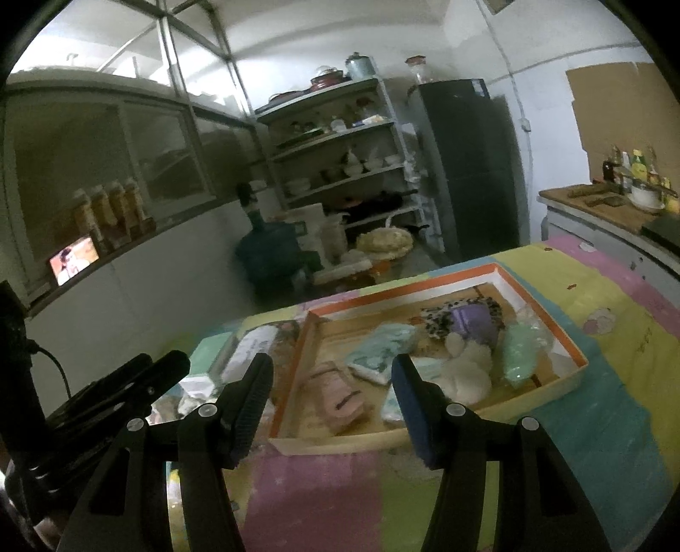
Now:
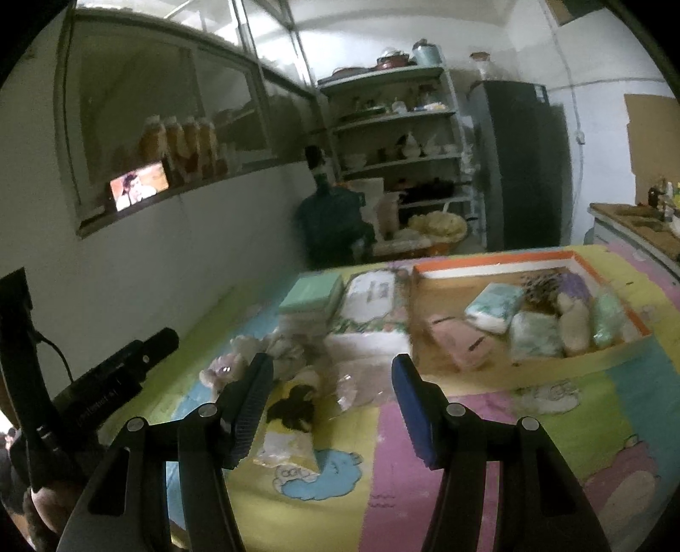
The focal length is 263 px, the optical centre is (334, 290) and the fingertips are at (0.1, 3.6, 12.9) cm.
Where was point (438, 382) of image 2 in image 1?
[295, 446]
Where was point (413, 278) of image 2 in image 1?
[308, 325]
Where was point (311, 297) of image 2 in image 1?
[205, 359]
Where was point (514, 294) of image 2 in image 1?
[401, 337]
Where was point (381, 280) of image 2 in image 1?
[263, 337]
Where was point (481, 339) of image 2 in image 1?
[350, 395]
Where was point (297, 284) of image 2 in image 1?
[200, 345]
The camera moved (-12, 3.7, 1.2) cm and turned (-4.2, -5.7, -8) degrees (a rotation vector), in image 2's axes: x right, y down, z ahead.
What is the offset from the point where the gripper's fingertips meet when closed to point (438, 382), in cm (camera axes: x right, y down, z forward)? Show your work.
In image 1: (295, 446)
Lens distortion: too large to triangulate
Depth ≈ 20.0 cm
Right of the camera ≈ 8.8 cm
Down from the camera ≈ 7.8 cm
From the fingertips = (right, down, depth) − fingertips = (8.8, 7.8, 20.0) − (0.1, 3.6, 12.9) = (8.7, 4.2, 7.1) cm
Between the fingers? no
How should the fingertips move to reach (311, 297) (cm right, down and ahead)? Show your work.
In image 1: (205, 359)
Lens distortion: too large to triangulate
Depth ≈ 30.8 cm
Right of the camera = (x − centre x) × depth / focal length = (311 − 334) × 30.8 / 263 = -2.7 cm
Down from the camera = (y − centre y) × depth / focal length = (297 − 290) × 30.8 / 263 = 0.8 cm
From the fingertips = (right, down, depth) − fingertips = (-2.7, 0.8, 30.8) − (0.1, 3.6, 12.9) = (-2.8, -2.8, 17.9) cm
Between the fingers? no
